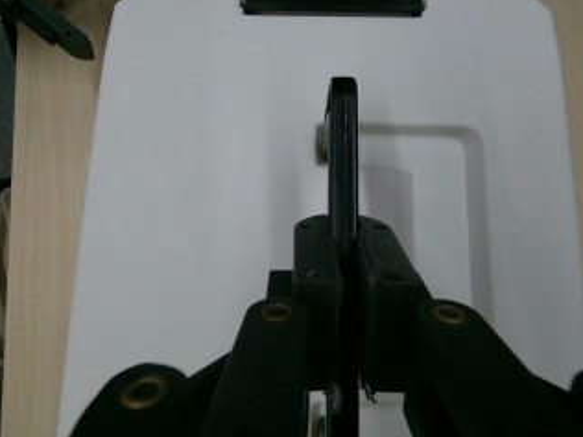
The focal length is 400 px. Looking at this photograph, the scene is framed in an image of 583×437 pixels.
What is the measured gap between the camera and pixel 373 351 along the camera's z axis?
2.98 inches

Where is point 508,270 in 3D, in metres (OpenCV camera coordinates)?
(0.091, 0.022, 0.167)

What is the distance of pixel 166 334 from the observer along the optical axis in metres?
0.165

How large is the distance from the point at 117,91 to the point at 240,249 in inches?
3.62

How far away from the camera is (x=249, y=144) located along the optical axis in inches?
6.96

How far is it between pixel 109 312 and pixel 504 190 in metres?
0.175

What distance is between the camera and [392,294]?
0.074m

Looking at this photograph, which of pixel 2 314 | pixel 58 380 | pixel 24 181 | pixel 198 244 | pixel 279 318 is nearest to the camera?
pixel 279 318

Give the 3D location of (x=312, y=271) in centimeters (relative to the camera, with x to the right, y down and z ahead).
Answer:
(0.4, 1.1, 7.9)

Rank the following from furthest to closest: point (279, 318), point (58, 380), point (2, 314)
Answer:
point (2, 314) > point (58, 380) > point (279, 318)

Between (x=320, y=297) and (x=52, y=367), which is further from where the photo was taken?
(x=52, y=367)

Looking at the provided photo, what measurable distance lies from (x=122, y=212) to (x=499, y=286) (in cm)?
16.3

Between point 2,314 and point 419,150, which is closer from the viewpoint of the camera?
point 419,150

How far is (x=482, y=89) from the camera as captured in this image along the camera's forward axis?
0.588ft

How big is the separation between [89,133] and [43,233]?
8.6 centimetres

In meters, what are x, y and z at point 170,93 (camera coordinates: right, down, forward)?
(-0.054, -0.056, 0.181)

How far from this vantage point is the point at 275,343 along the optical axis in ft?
0.204

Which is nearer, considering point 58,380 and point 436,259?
point 436,259

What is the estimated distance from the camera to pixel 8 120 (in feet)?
3.436

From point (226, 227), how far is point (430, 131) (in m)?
0.101

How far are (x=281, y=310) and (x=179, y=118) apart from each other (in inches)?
5.21

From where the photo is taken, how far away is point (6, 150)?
1033mm

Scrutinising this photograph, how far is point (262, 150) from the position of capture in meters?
0.176
